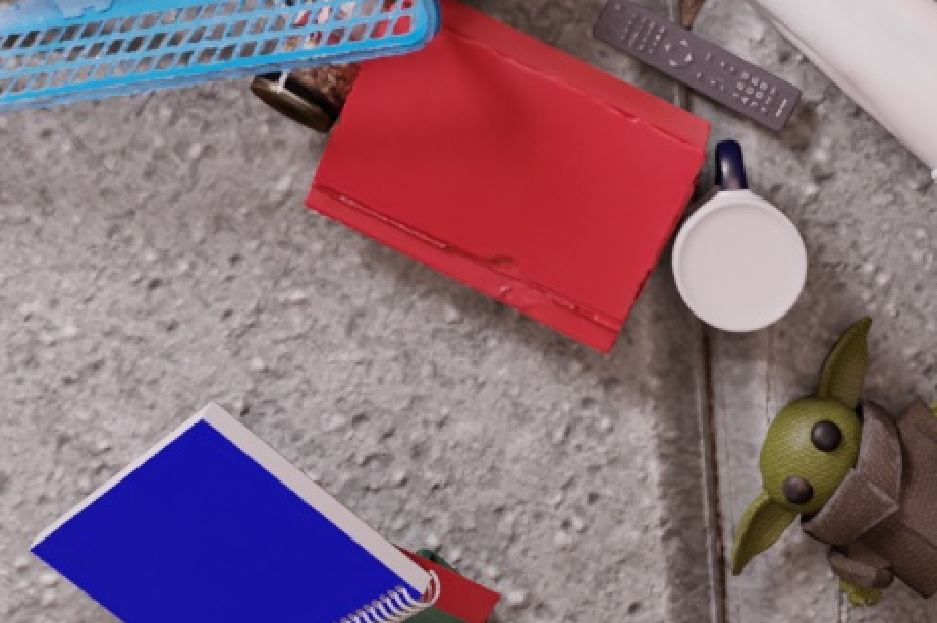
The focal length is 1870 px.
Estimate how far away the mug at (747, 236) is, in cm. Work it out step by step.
Opposite edges: (732, 139), (732, 332)
Physical span ≈ 11.8 cm
Span in pixels = 332 - 139 = 193 px
Depth = focal length × physical span / span in pixels = 1870 × 11.8 / 193 = 114.3 cm
